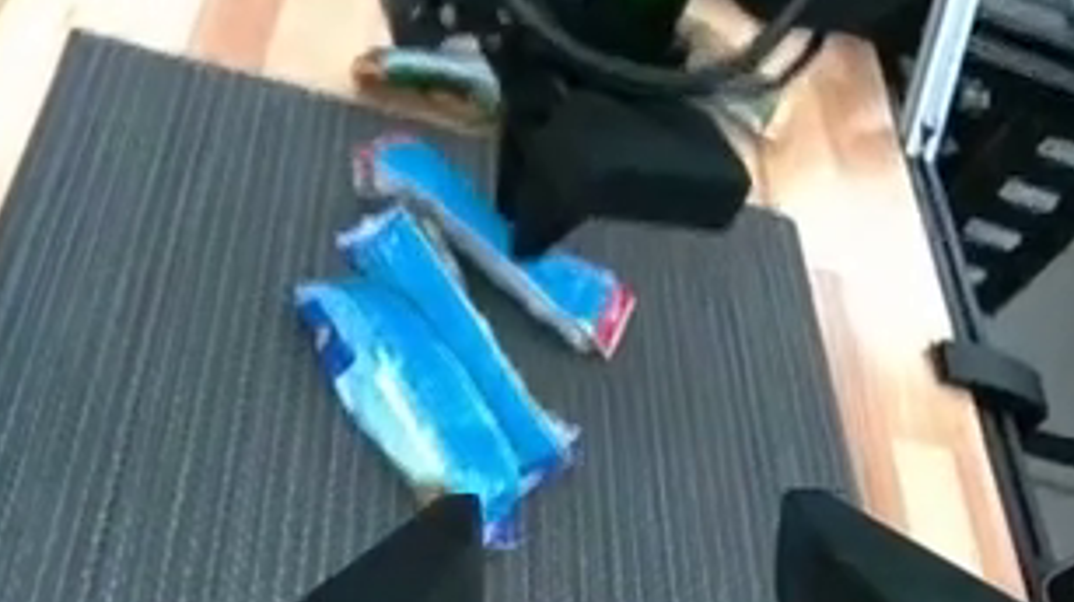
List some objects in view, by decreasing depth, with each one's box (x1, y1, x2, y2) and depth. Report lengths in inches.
1. blue snack bar: [339, 206, 577, 490]; 17.6 in
2. blue snack bar: [294, 280, 525, 550]; 16.3 in

